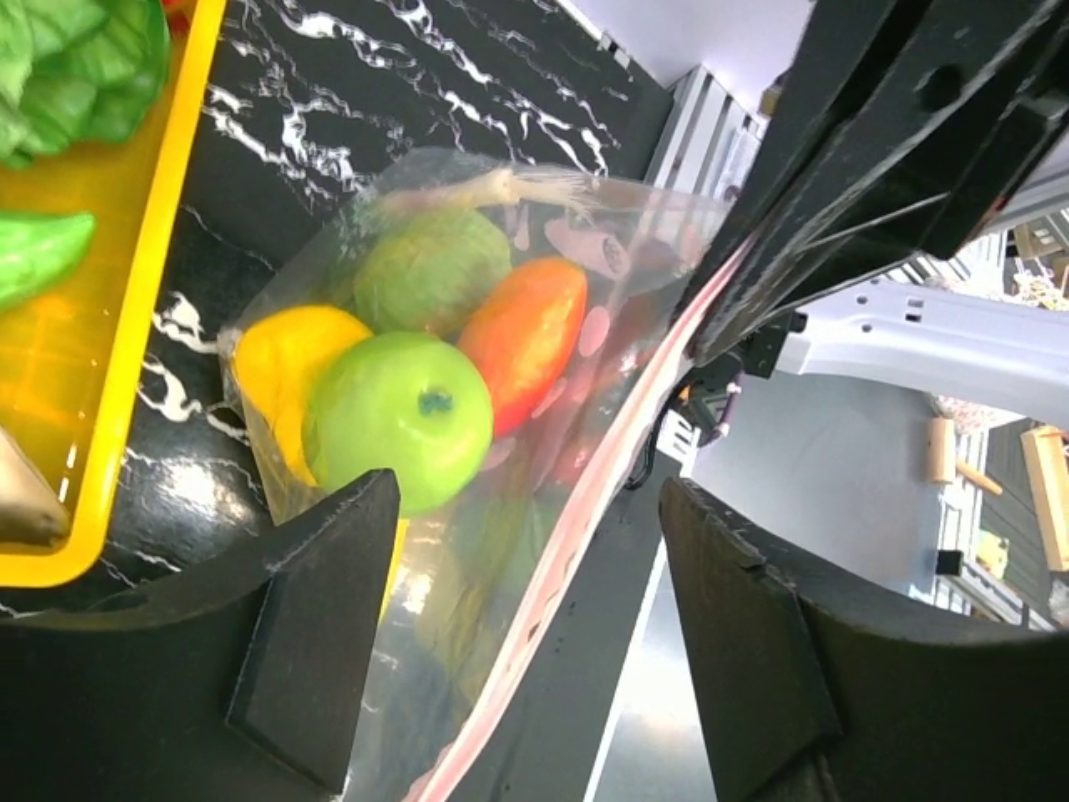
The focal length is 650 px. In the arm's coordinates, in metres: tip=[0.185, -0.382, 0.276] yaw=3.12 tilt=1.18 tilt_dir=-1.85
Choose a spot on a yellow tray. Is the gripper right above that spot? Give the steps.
Yellow tray: at (72, 346)
Where the gripper would land: (282, 530)
Offset right in the image ≈ -0.111 m
Offset up in the image ≈ 0.086 m
Image right, in the arm's axes = (cos(yaw), sin(yaw)) = (cos(3.12), sin(3.12)) = (-1.000, 0.022)
Image up, in the arm's axes = (-sin(yaw), cos(yaw)) = (-0.022, -1.000)
Move = offset right × image right + offset up × image up = -0.111 × (-1.000, 0.022) + 0.086 × (-0.022, -1.000) = (0.109, -0.088) m
New position = tip + move = (0.185, -0.382) + (0.109, -0.088) = (0.294, -0.470) m
Distance to move = √(0.109² + (-0.088)²) = 0.140 m
Lined up (within 0.02 m)? 0.140 ≥ 0.02, so no
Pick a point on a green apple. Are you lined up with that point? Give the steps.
Green apple: at (403, 401)
Where the gripper would land: (282, 530)
Offset right in the image ≈ 0.010 m
Offset up in the image ≈ 0.045 m
Image right, in the arm's axes = (cos(yaw), sin(yaw)) = (cos(3.12), sin(3.12)) = (-1.000, 0.022)
Image up, in the arm's axes = (-sin(yaw), cos(yaw)) = (-0.022, -1.000)
Move = offset right × image right + offset up × image up = 0.010 × (-1.000, 0.022) + 0.045 × (-0.022, -1.000) = (-0.011, -0.045) m
New position = tip + move = (0.185, -0.382) + (-0.011, -0.045) = (0.174, -0.427) m
Distance to move = √((-0.011)² + (-0.045)²) = 0.046 m
Lined up (within 0.02 m)? 0.046 ≥ 0.02, so no
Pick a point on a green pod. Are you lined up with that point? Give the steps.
Green pod: at (42, 246)
Where the gripper would land: (282, 530)
Offset right in the image ≈ -0.125 m
Offset up in the image ≈ 0.117 m
Image right, in the arm's axes = (cos(yaw), sin(yaw)) = (cos(3.12), sin(3.12)) = (-1.000, 0.022)
Image up, in the arm's axes = (-sin(yaw), cos(yaw)) = (-0.022, -1.000)
Move = offset right × image right + offset up × image up = -0.125 × (-1.000, 0.022) + 0.117 × (-0.022, -1.000) = (0.122, -0.120) m
New position = tip + move = (0.185, -0.382) + (0.122, -0.120) = (0.307, -0.502) m
Distance to move = √(0.122² + (-0.120)²) = 0.171 m
Lined up (within 0.02 m)? 0.171 ≥ 0.02, so no
